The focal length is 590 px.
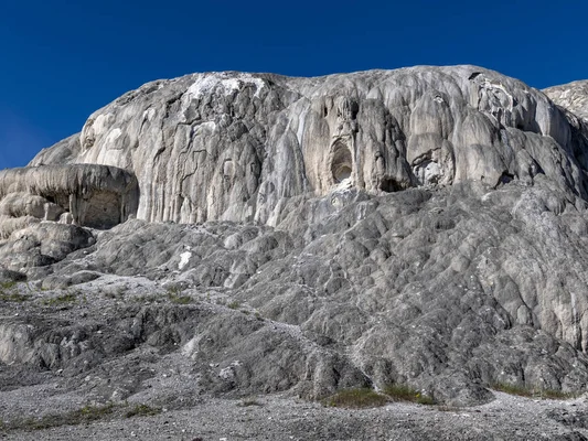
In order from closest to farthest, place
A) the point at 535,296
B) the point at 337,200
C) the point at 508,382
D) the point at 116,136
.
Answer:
the point at 508,382, the point at 535,296, the point at 337,200, the point at 116,136

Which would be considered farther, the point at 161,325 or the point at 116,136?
the point at 116,136

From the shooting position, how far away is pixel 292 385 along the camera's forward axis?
96.7 feet

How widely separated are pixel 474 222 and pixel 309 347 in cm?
1601

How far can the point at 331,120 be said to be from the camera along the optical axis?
50690 millimetres

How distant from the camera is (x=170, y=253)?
156 feet

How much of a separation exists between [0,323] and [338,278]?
20.6 meters

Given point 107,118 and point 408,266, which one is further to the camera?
point 107,118

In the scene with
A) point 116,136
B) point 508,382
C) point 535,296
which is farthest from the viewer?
point 116,136

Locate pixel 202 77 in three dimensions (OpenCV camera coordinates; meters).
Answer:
(-9.39, -14.66, 60.55)

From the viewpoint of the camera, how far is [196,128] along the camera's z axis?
55679mm

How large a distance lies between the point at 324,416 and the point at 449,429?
516 cm

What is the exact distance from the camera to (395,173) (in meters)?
47.1

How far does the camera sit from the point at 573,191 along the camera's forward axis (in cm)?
4721

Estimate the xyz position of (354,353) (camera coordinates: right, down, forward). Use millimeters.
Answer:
(3272, 7169, 31847)

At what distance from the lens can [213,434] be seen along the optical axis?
74.5 feet

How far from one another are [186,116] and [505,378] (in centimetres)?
3865

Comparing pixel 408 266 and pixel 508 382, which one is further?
pixel 408 266

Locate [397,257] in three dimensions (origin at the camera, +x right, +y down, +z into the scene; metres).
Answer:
(6.90, 2.46, 39.29)

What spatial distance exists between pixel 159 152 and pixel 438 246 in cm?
2871

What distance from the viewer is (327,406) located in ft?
87.9

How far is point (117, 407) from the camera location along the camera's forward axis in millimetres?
26649

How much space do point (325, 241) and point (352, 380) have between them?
1487cm
